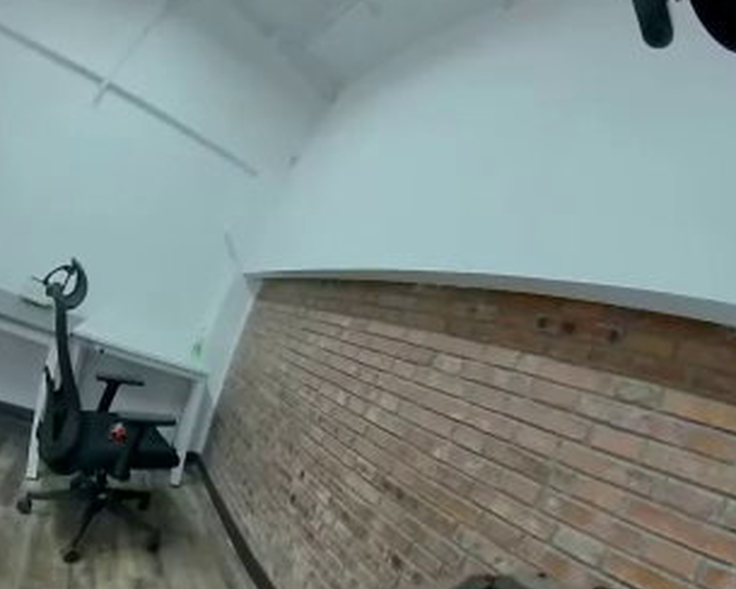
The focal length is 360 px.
In camera coordinates, the plain white wall near <568, 153> has a depth of 85 centimetres.
The distance between the camera and the spot at pixel <215, 341> comes out to 264 centimetres.
The range from the camera to the spot at pixel <454, 165> is 122 centimetres.
The distance between the camera and the spot at pixel <454, 549> comes out to 71 centimetres.
Seen from the camera, the spot at pixel <597, 88> lies at a depth of 90 centimetres.
The vector from the spot at pixel <215, 341> to the plain white wall near <568, 153> has a length of 245 centimetres.
Straight-line distance, the spot at pixel <346, 331> to the spot at pixel <406, 266>: 50 centimetres.
The z-distance from the camera to the spot at pixel <406, 266> is 114 centimetres.
